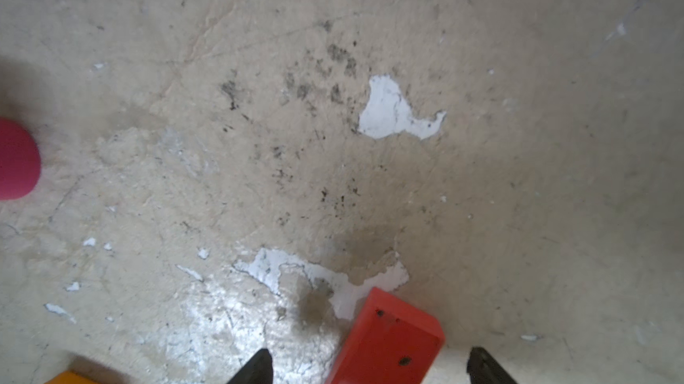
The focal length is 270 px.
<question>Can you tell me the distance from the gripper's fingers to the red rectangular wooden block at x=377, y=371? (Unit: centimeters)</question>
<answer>0.5 centimetres</answer>
